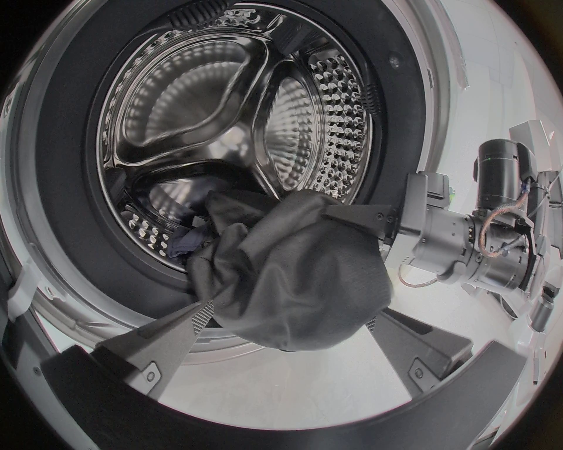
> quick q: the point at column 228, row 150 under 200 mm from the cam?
No
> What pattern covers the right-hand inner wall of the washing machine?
Rows of small holes and bumps
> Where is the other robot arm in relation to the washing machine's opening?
It is to the right of the opening, with its gripper reaching in front of it.
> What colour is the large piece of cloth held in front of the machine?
Dark grey
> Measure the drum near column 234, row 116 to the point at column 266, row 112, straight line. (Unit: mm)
~72 mm
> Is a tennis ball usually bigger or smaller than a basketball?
A tennis ball is smaller than a basketball.
